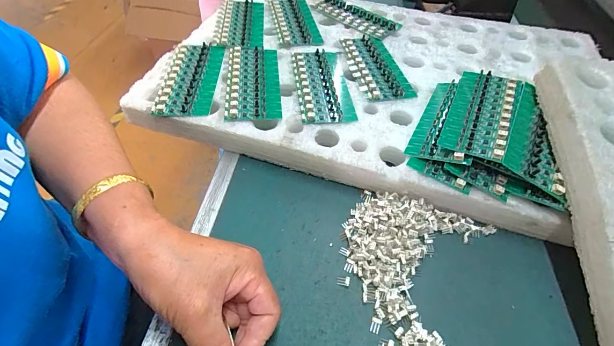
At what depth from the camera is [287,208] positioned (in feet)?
1.067

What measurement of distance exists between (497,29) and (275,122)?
0.396m

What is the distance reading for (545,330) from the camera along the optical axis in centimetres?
26.1

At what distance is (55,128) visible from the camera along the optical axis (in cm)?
25.6

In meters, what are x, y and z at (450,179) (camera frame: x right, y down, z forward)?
(0.137, 0.006, 0.309)

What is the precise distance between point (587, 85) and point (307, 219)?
29.2 cm

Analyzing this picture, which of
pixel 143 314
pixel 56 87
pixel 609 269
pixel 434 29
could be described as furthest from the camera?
pixel 434 29

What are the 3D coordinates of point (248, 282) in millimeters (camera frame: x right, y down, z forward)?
(-39, 74, 217)

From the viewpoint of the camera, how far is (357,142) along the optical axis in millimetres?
339

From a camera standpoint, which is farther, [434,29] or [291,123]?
[434,29]

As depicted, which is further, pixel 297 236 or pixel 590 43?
pixel 590 43

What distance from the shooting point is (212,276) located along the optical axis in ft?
0.680

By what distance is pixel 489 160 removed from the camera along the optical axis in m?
0.301

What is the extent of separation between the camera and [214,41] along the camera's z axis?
1.444 ft

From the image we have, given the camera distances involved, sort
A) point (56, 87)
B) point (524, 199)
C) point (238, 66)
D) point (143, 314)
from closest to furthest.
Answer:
point (56, 87) < point (524, 199) < point (143, 314) < point (238, 66)

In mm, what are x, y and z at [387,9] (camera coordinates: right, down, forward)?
(131, -265, 528)

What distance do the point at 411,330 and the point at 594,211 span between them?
16.7 cm

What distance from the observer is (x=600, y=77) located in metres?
0.312

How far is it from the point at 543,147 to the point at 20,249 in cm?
42.6

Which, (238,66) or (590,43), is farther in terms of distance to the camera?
(590,43)

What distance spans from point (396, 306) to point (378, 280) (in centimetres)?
2.5

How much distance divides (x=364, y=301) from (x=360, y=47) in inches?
13.30

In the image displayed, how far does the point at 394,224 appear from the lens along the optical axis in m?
0.301
